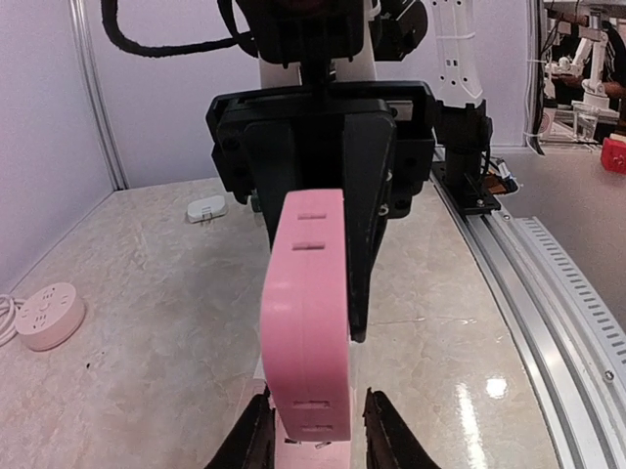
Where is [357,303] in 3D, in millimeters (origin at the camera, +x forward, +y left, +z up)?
(108, -14, -22)

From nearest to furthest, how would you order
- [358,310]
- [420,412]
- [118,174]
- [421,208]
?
1. [358,310]
2. [420,412]
3. [421,208]
4. [118,174]

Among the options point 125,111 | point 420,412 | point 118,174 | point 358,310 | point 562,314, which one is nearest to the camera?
point 358,310

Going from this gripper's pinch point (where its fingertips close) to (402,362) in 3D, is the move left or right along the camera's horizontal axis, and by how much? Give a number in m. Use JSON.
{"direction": "right", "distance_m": 0.074}

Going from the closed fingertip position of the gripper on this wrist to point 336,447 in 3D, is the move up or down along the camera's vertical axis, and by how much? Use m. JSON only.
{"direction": "down", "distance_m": 0.046}

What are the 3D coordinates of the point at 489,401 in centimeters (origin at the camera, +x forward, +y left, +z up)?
(22.5, -13.7, -13.0)

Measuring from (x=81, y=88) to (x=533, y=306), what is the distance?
3.116 feet

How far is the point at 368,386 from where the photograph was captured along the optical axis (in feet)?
0.848

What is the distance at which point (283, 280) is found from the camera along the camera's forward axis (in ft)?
0.219

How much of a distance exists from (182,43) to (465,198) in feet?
2.103

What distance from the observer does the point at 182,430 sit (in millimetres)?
234

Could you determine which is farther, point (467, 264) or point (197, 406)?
point (467, 264)

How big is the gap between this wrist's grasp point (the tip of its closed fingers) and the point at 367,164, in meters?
0.079

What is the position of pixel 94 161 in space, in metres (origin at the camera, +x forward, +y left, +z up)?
(0.711, 0.534, 0.178)

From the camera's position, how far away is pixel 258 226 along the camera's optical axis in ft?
1.665

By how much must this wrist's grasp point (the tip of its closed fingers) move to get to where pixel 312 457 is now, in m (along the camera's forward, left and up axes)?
(0.039, 0.002, -0.050)

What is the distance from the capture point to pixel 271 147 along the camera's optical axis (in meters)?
0.123

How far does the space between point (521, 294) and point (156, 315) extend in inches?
15.80

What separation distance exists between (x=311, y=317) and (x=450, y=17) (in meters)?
0.493

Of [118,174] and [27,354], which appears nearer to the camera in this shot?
[27,354]

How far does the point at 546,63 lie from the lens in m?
0.575

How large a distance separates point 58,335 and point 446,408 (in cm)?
41.0

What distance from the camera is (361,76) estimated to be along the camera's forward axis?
0.456 ft

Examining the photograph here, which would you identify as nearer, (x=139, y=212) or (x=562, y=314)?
(x=562, y=314)

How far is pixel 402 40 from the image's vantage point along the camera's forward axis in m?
0.206

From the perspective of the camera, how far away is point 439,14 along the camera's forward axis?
1.307 feet

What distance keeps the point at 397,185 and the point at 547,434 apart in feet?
0.722
